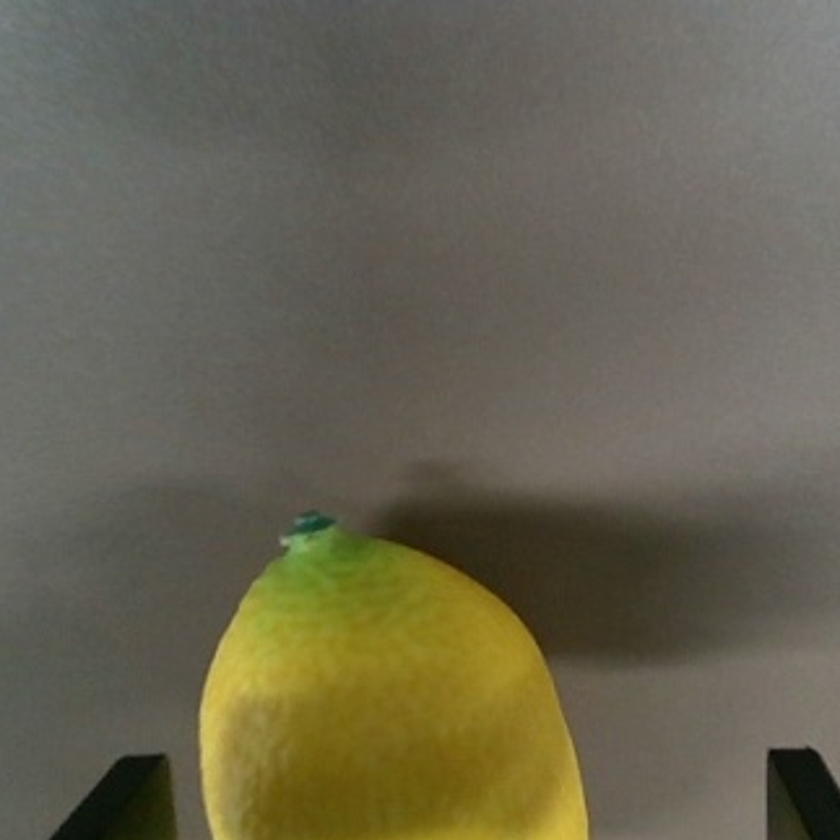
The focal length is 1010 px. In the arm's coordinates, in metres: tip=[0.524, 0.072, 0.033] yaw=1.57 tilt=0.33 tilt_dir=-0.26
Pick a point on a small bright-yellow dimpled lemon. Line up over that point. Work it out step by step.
Small bright-yellow dimpled lemon: pixel (391, 789)
Spot straight below the gripper: (473, 765)
Offset right in the picture ≈ -0.008 m
Offset up in the picture ≈ 0.016 m (as if seen from straight overhead; perspective puts the point's pixel below the landing spot)
Picture right, in the arm's axes = (cos(yaw), sin(yaw)) = (cos(1.57), sin(1.57)) = (0.001, 1.000)
Picture up, in the arm's axes = (-sin(yaw), cos(yaw)) = (-1.000, 0.001)
Move = offset right · picture right + offset up · picture up = -0.008 · (0.001, 1.000) + 0.016 · (-1.000, 0.001) = (-0.016, -0.008) m
New position = tip + move = (0.524, 0.072) + (-0.016, -0.008) = (0.508, 0.064) m
Length of the move = √((-0.016)² + (-0.008)²) = 0.018 m
Lined up before moving (within 0.02 m)? 0.018 < 0.02, so yes
